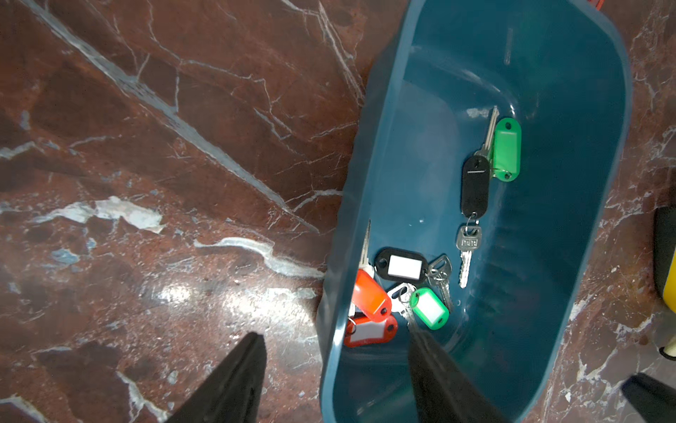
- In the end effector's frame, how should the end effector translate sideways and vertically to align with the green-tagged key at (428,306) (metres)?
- Right by 0.076 metres / down by 0.066 metres.
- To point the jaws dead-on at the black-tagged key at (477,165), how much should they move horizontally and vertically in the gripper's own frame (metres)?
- Right by 0.114 metres / up by 0.032 metres.
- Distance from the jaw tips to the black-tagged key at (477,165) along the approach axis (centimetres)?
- 12.3 centimetres.
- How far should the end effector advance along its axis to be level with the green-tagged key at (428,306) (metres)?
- 0.079 metres.
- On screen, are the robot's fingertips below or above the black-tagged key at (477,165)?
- Below.
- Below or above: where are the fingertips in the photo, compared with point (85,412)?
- Above.
